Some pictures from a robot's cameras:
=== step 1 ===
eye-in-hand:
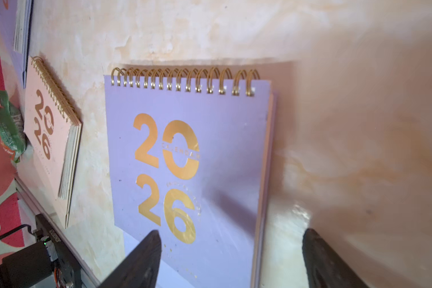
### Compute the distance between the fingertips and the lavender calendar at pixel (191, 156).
2.0 inches

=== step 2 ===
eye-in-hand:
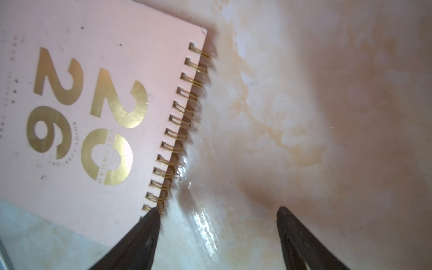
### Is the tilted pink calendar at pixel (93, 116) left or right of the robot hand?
Left

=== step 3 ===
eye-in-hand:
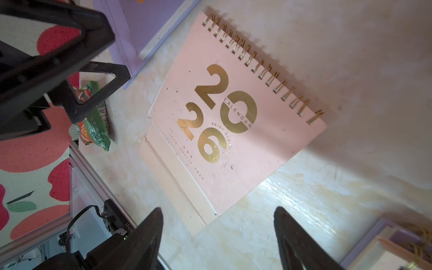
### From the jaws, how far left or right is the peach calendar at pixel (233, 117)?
0.7 inches to the right

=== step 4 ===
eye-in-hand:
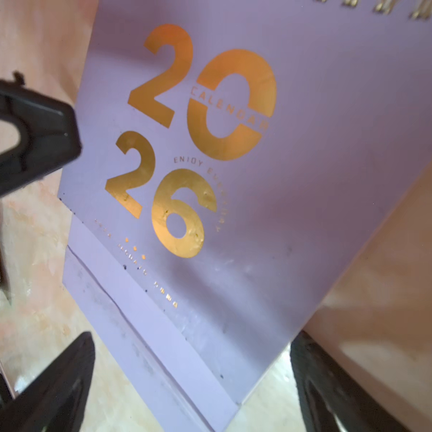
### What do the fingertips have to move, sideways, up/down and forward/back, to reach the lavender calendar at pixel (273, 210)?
1.3 inches to the right, then 1.8 inches up, then 0.9 inches forward

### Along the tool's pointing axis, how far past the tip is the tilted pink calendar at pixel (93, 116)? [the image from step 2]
1.4 inches

